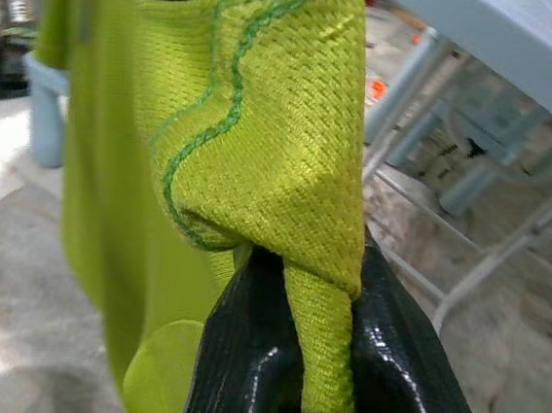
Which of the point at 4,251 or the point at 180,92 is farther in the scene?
the point at 4,251

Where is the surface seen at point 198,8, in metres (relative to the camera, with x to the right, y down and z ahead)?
(-0.015, -0.039, 0.078)

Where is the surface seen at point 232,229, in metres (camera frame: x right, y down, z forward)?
(-0.007, 0.004, 0.062)

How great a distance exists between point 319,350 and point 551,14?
0.489 meters

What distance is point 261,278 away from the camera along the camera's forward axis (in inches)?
2.51

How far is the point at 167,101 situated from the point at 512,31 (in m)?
0.385

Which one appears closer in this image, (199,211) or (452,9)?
(199,211)

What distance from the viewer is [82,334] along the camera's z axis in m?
0.796

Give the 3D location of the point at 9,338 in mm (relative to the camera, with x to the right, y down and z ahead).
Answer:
(-510, 253, 755)

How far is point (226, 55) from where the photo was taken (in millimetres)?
67

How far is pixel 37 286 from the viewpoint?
0.820 metres

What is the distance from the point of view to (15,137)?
0.983 metres

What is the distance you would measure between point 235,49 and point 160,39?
0.034m

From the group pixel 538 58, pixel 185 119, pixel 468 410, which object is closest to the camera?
pixel 468 410

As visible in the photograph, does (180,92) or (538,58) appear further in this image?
(538,58)

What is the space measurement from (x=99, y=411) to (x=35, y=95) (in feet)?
2.125

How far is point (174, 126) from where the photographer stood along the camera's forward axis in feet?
0.260

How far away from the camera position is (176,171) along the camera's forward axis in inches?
2.76

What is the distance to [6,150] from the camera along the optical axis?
957mm

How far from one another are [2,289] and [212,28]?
928 mm

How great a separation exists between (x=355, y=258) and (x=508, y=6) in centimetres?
41.5

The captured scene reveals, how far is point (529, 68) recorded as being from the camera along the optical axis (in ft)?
1.192

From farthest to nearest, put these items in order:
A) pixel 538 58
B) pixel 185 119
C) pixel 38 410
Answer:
pixel 38 410 → pixel 538 58 → pixel 185 119
